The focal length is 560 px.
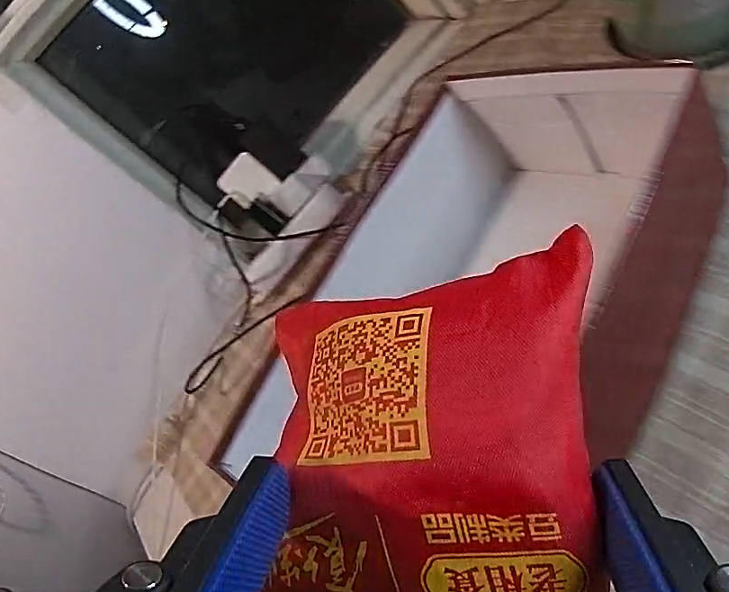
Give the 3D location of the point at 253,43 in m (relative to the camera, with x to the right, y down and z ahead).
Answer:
(-0.129, -0.278, 0.564)

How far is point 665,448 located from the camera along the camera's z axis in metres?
0.242

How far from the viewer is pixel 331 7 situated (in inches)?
23.68

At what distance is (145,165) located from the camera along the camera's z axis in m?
0.511

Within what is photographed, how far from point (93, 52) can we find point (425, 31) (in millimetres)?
396

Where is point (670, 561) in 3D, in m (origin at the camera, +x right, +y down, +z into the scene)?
(0.046, 0.041, 0.069)

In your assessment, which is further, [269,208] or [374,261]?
[269,208]

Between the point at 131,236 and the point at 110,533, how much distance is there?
1.102 feet

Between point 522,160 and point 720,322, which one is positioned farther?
point 522,160

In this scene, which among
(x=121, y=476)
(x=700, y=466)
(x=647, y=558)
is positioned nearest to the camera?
(x=647, y=558)

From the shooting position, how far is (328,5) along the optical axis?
1.962 feet

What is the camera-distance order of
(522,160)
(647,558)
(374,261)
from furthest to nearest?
1. (522,160)
2. (374,261)
3. (647,558)

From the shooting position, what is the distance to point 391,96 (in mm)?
620

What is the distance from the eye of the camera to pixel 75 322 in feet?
1.576

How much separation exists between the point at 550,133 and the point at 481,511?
32.4 centimetres

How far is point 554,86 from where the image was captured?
0.313m

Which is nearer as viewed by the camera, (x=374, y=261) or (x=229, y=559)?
(x=229, y=559)

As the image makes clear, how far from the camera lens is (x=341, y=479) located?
0.347 feet

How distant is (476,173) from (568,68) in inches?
4.82

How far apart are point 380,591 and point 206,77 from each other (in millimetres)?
560

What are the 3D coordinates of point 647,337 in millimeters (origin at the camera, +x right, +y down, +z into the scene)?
(131, 19, 235)

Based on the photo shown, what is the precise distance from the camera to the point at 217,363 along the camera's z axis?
1.833 feet

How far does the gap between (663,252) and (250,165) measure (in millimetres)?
419
